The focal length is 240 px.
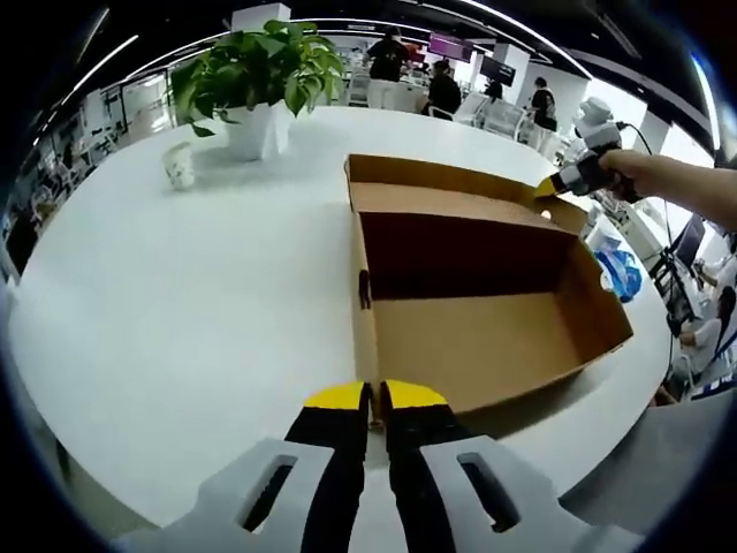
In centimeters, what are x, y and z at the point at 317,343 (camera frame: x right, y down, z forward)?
(-5.3, 6.2, 20.7)

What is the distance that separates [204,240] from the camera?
0.268 meters

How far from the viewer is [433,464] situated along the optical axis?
0.051 metres

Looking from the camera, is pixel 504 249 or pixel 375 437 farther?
pixel 504 249

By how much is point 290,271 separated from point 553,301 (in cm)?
33.4

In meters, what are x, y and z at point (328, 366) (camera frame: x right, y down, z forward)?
(-0.041, 0.079, 0.196)

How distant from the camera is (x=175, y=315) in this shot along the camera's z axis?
0.196 m

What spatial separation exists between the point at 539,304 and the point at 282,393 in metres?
0.301

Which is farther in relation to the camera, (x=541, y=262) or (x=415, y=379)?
(x=541, y=262)

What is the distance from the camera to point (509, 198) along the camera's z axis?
0.356 m

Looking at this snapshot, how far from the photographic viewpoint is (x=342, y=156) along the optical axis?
46.4cm

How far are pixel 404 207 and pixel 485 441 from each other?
0.194 m

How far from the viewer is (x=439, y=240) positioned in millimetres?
214

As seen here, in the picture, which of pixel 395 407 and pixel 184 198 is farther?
pixel 184 198

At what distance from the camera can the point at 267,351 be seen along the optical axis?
194 millimetres

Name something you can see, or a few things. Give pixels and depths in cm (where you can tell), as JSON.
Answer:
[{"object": "potted green plant", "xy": [259, 81], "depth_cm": 27.4}, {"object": "paper cup", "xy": [179, 165]}, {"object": "round white table", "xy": [207, 311], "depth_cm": 20.7}, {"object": "hinged lid", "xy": [449, 184], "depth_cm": 33.7}, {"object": "brown cardboard shoe box", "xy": [484, 334], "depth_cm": 22.1}]

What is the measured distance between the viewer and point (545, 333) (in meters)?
0.229

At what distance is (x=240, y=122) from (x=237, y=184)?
12.6cm
